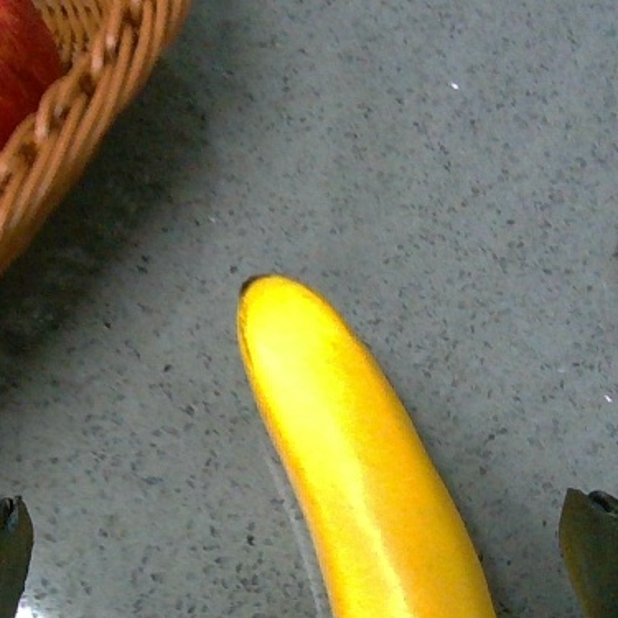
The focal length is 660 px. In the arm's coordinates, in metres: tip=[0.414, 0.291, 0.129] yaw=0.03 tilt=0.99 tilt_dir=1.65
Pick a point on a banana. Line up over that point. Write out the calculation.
Banana: at (371, 506)
Spot straight below the gripper: (272, 594)
Error right in the image ≈ 0.022 m
Error up in the image ≈ 0.015 m
Image right, in the arm's axes = (cos(yaw), sin(yaw)) = (cos(0.03), sin(0.03)) = (1.000, 0.030)
Image up, in the arm's axes = (-sin(yaw), cos(yaw)) = (-0.030, 1.000)
Move = error right × image right + error up × image up = 0.022 × (1.000, 0.030) + 0.015 × (-0.030, 1.000) = (0.022, 0.016) m
Target = tip + move = (0.414, 0.291) + (0.022, 0.016) = (0.436, 0.307) m
Length of the move = √(0.022² + 0.016²) = 0.027 m
Lined up before moving (within 0.02 m)? 0.027 ≥ 0.02, so no
